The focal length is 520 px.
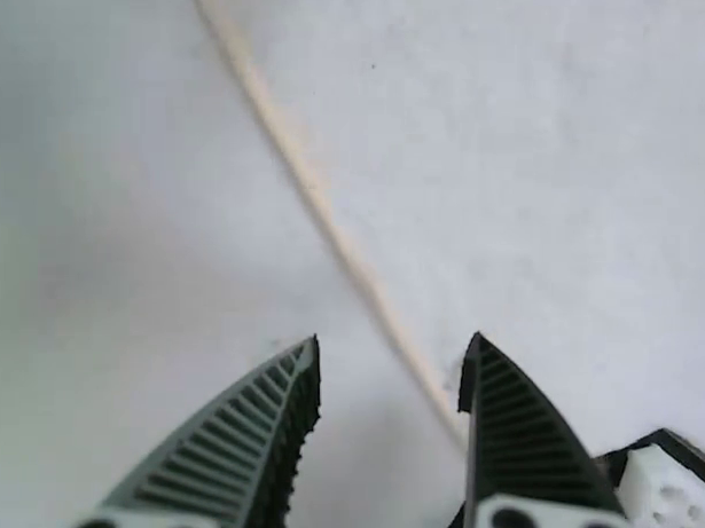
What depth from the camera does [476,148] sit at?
0.535 feet

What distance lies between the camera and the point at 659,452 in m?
0.175

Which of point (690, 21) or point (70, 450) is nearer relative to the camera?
point (690, 21)

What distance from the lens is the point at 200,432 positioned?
9.3 cm

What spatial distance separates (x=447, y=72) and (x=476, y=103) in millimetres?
13

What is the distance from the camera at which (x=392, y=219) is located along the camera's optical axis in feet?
0.564

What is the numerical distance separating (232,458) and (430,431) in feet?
0.384

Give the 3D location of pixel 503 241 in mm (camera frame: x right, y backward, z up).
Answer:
(49, -169, 7)

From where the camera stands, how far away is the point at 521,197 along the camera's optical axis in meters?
0.165

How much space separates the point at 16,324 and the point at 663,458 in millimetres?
239

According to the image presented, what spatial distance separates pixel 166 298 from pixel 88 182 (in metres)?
0.048

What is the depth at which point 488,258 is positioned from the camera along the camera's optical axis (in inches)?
6.75

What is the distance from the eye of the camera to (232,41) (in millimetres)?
163

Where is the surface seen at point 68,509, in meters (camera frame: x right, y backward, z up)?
(-0.124, -0.223, -0.107)

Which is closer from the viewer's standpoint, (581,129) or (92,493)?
(581,129)

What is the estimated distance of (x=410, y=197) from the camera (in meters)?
0.169

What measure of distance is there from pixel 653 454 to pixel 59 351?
0.220m

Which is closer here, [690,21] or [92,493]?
[690,21]

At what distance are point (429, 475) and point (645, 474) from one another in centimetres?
7.4

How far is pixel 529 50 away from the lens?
0.154 meters

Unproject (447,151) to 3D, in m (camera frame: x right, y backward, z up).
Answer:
(0.030, -0.164, 0.035)
